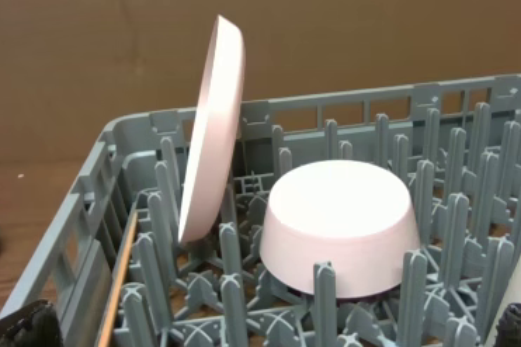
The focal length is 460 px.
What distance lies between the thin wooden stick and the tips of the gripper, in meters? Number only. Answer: 0.254
